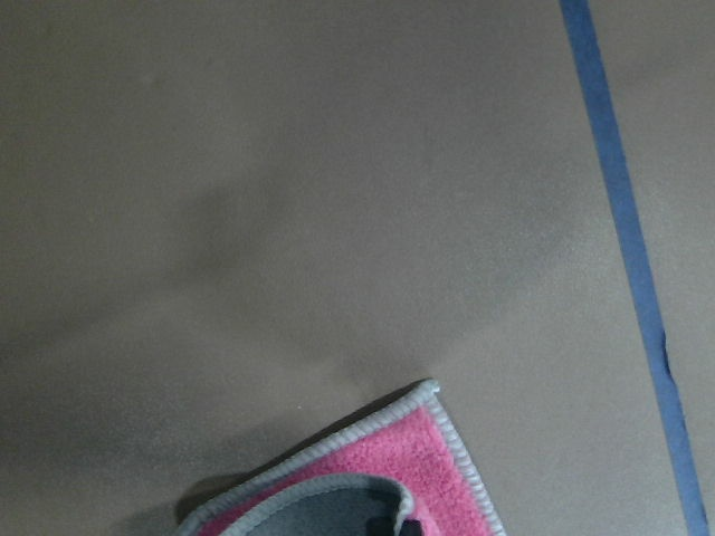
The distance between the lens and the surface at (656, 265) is 20 centimetres.
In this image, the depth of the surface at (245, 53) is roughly 16 centimetres.
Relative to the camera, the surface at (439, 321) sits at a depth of 19 centimetres.
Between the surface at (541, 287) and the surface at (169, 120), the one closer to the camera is the surface at (169, 120).
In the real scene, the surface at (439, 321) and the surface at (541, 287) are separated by 4 centimetres, point to point.
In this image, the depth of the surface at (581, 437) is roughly 21 centimetres.
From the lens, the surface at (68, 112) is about 15 centimetres away.
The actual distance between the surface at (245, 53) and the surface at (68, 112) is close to 5 centimetres.
